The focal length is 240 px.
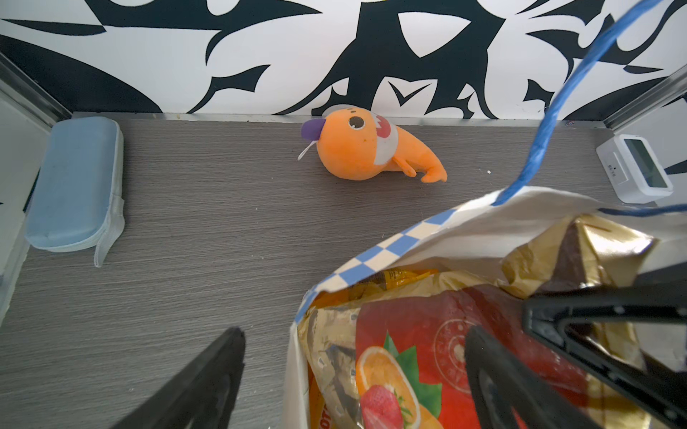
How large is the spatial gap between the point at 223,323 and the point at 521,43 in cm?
61.7

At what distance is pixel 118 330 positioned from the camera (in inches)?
11.29

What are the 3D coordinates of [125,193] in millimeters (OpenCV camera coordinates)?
(-325, -18, 346)

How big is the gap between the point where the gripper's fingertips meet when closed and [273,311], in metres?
0.260

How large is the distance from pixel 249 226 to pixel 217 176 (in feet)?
0.319

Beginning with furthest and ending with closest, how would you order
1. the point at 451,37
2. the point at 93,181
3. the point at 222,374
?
the point at 451,37 > the point at 93,181 > the point at 222,374

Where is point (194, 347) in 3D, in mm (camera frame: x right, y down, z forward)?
(-190, 161, 293)

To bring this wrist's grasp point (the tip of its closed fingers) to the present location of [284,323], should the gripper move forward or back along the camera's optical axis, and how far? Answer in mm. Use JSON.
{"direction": "forward", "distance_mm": 223}

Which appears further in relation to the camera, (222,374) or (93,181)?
(93,181)

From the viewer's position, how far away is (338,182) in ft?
1.345

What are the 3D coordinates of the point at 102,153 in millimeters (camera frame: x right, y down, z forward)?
(-341, -69, 329)

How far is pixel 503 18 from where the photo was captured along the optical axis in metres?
0.370

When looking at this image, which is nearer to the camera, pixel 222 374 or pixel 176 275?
pixel 222 374

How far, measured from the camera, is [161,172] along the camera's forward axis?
367 mm

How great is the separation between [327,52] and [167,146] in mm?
292

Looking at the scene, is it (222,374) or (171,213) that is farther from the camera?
(171,213)

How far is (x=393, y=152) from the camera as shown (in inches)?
14.25

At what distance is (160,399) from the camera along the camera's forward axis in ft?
0.204

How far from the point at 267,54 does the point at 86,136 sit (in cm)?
27.2

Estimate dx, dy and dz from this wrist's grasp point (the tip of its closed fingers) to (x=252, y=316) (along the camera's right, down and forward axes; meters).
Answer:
(-0.129, 0.084, 0.220)

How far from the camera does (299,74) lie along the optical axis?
0.402m

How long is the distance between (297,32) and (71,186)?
35.3 cm

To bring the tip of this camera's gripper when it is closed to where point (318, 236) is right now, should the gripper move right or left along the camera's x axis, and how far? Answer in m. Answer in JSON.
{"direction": "left", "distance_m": 0.048}

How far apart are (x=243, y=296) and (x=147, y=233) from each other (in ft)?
0.522

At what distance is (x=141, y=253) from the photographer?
321mm

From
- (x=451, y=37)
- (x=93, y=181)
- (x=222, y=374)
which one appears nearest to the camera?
(x=222, y=374)

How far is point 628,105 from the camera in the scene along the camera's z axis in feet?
1.904
